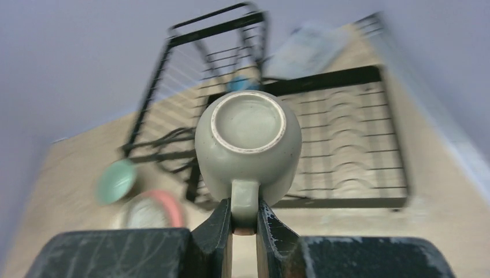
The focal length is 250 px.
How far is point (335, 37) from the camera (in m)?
0.63
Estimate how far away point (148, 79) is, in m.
0.76
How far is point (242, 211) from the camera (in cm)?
11.9
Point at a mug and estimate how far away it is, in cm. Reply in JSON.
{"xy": [247, 142], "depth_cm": 12.8}
